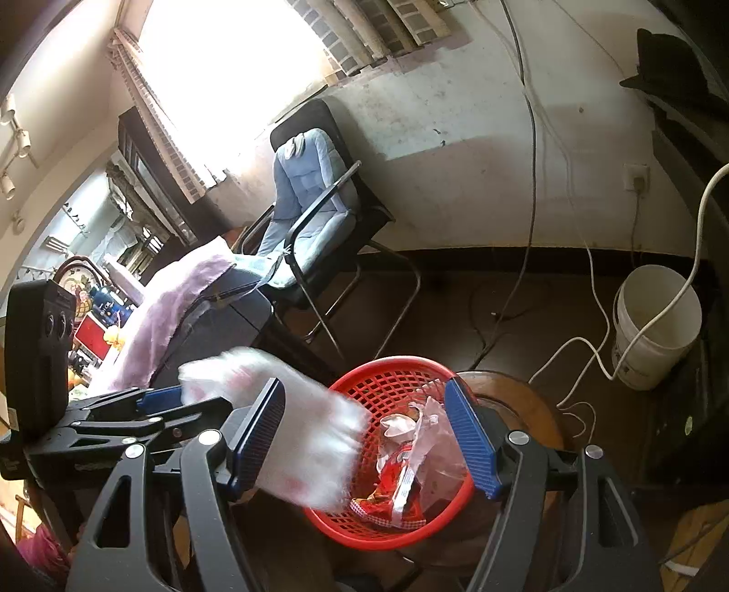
From where this photo was taken, how far away is the surface at 269,180 (inches)? Roughly is fine.
=> 51
Is the distance from the camera to the surface at 388,239 greater than the distance to the surface at 439,458? (Y/N)
=> Y
Is the surface at 191,315 or is the surface at 334,353 the farther one from the camera?
=> surface at 334,353
Tell me how far it is between the surface at 388,239 and the surface at 269,180. Answer in inches. Roughly is fine.
=> 28
